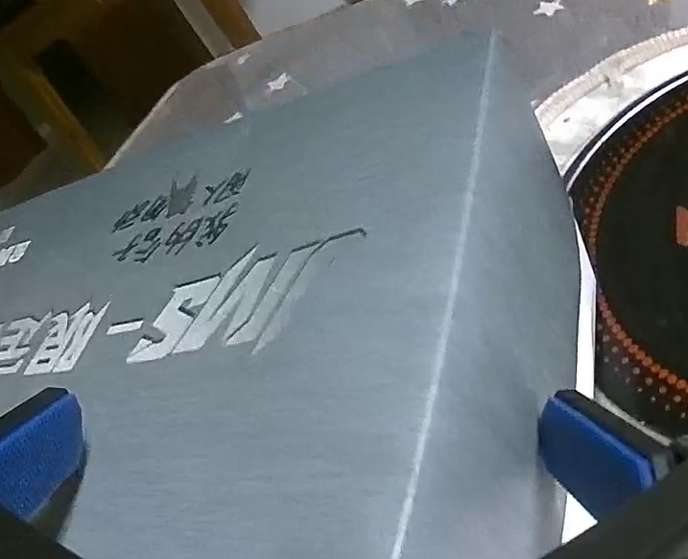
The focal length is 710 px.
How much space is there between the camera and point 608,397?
233 mm

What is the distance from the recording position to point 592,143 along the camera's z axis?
1.074ft

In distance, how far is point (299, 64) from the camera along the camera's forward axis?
1.934 feet

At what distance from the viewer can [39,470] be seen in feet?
0.37

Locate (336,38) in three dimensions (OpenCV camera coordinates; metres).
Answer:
(-0.005, -0.207, 0.591)

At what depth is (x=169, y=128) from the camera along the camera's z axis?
0.65 m

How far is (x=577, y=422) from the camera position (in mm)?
120

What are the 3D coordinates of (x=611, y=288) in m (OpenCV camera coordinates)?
(0.104, 0.005, 0.264)

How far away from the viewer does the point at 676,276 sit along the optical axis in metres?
0.25

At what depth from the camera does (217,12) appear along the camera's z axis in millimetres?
1511

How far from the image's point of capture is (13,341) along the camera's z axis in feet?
0.69

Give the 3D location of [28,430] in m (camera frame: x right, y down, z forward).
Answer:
(-0.052, 0.026, 0.109)
